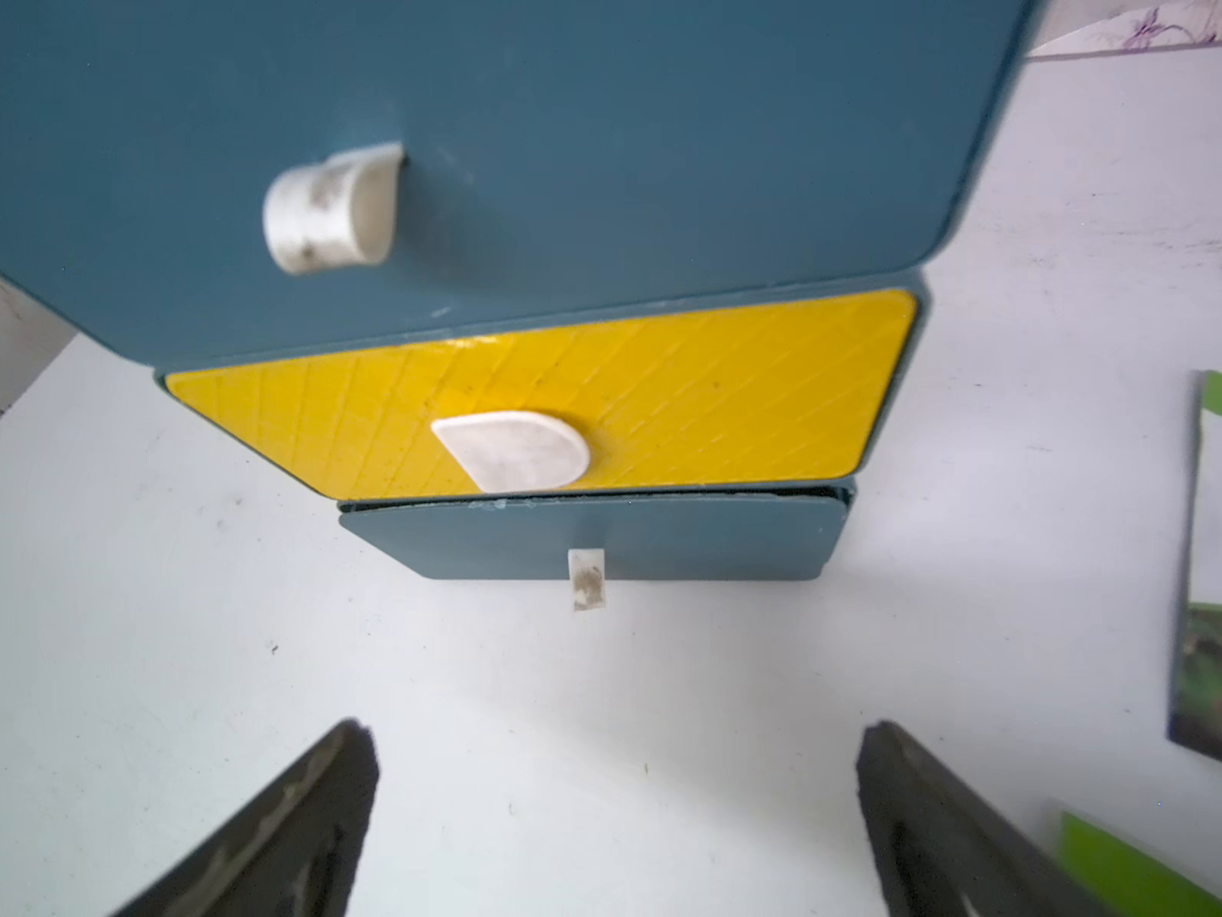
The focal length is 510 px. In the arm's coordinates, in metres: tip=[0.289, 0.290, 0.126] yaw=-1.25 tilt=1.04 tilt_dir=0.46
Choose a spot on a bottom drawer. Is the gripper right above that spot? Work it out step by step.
Bottom drawer: at (699, 533)
Going straight down, the gripper lands at: (677, 777)
Gap right in the image ≈ 0.018 m
Gap up in the image ≈ 0.068 m
Image right, in the arm's axes = (cos(yaw), sin(yaw)) = (cos(-1.25), sin(-1.25)) = (0.315, -0.949)
Image up, in the arm's axes = (-sin(yaw), cos(yaw)) = (0.949, 0.315)
Move = gap right × image right + gap up × image up = 0.018 × (0.315, -0.949) + 0.068 × (0.949, 0.315) = (0.070, 0.004) m
New position = tip + move = (0.289, 0.290) + (0.070, 0.004) = (0.359, 0.294) m
Distance to move = √(0.070² + 0.004²) = 0.070 m
Lined up (within 0.02 m)? 0.070 ≥ 0.02, so no
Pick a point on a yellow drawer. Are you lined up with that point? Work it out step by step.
Yellow drawer: at (719, 396)
Going straight down, the gripper lands at: (677, 777)
Gap right in the image ≈ 0.028 m
Gap up in the image ≈ 0.068 m
Image right, in the arm's axes = (cos(yaw), sin(yaw)) = (cos(-1.25), sin(-1.25)) = (0.315, -0.949)
Image up, in the arm's axes = (-sin(yaw), cos(yaw)) = (0.949, 0.315)
Move = gap right × image right + gap up × image up = 0.028 × (0.315, -0.949) + 0.068 × (0.949, 0.315) = (0.073, -0.005) m
New position = tip + move = (0.289, 0.290) + (0.073, -0.005) = (0.362, 0.285) m
Distance to move = √(0.073² + (-0.005)²) = 0.073 m
Lined up (within 0.02 m)? 0.073 ≥ 0.02, so no
